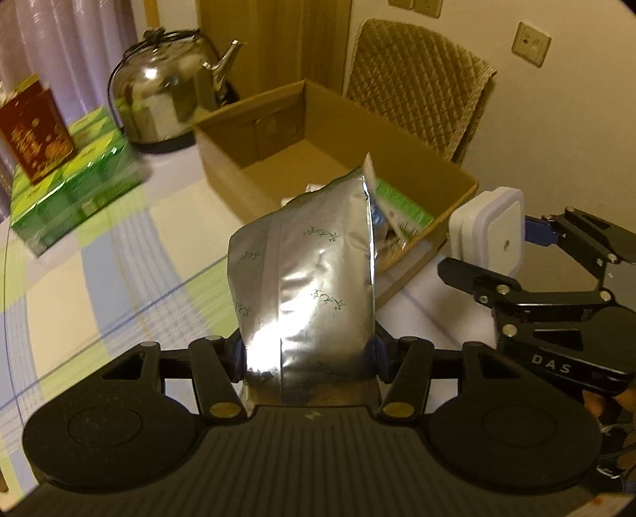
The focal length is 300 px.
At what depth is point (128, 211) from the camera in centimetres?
42.8

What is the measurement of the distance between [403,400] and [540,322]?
0.104 m

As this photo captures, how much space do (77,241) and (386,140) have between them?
52.1 cm

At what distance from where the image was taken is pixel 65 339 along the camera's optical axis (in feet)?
0.971

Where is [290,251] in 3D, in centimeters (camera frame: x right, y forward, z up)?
(-1.0, 12.9, 0.1)

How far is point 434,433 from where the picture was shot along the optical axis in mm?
50

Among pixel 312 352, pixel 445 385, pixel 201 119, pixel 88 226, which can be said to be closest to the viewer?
pixel 312 352

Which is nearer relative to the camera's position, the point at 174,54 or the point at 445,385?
the point at 445,385

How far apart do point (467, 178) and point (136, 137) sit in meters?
0.573

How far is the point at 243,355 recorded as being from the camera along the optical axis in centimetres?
11.3

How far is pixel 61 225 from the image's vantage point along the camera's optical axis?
0.372 meters

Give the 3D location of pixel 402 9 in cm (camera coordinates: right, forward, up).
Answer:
(24.8, 58.4, 67.1)

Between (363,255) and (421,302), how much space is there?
0.875 ft

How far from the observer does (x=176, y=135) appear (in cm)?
48.9

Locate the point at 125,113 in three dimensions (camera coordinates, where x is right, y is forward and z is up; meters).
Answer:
(-0.357, 0.437, 0.267)

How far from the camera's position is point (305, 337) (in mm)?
114

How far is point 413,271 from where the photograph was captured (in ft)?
1.126

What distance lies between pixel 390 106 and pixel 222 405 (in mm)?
868

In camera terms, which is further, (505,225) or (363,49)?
(363,49)

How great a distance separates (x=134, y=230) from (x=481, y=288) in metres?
0.459

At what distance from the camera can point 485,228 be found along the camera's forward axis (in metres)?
0.143

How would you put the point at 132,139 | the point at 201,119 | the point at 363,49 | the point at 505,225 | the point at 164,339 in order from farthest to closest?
the point at 363,49 > the point at 132,139 > the point at 201,119 > the point at 164,339 > the point at 505,225
